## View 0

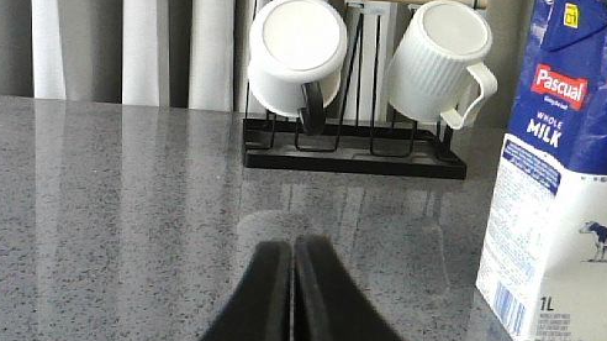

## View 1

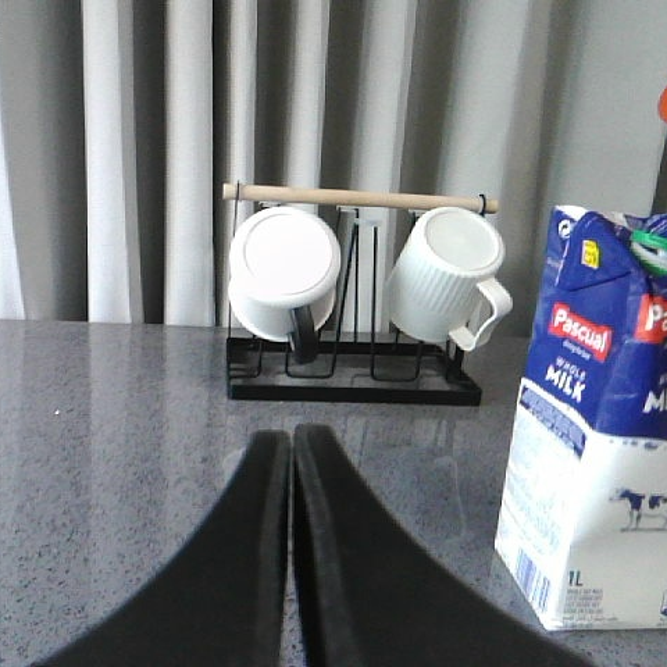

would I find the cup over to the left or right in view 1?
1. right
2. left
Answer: 1
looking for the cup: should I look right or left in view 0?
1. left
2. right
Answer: 2
